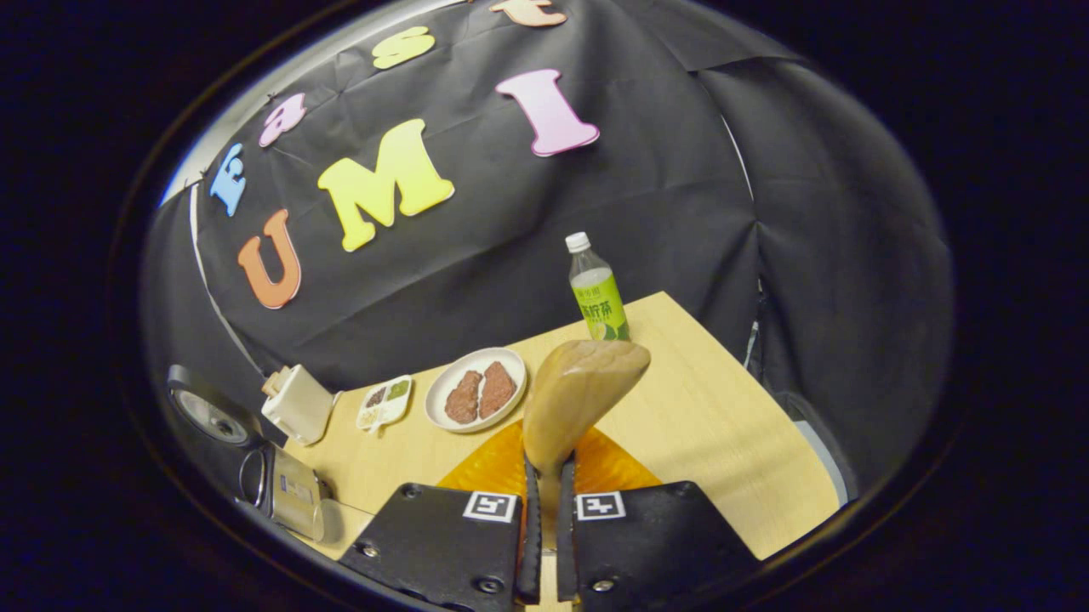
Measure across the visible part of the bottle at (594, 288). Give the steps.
Real size ≈ 5.9 cm
Edges: (574, 294), (616, 283)
Apparent size = sqrt((616 - 574)^2 + (294 - 283)^2) = 43 px
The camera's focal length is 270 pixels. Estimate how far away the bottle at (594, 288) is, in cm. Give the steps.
Depth = focal length * real size / apparent size = 270 * 5.9 / 43 = 37.0 cm
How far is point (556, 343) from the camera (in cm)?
50.8
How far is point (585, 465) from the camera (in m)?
0.09
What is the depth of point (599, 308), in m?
0.36
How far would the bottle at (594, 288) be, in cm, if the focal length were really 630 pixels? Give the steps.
Depth = focal length * real size / apparent size = 630 * 5.9 / 43 = 86.4 cm
